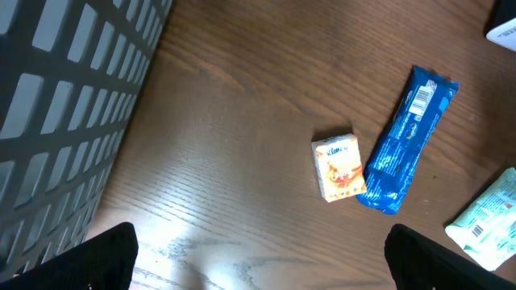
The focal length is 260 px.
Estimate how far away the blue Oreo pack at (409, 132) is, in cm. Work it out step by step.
Actual size ~ 18.5 cm
Edges: (373, 207), (437, 75)
Size in the image = sqrt((437 - 373)**2 + (207 - 75)**2) = 147 px
Distance = focal length * actual size / size in the image = 260 * 18.5 / 147 = 32.7 cm
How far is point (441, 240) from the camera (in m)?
0.380
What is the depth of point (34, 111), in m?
0.116
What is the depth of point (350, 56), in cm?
33.1
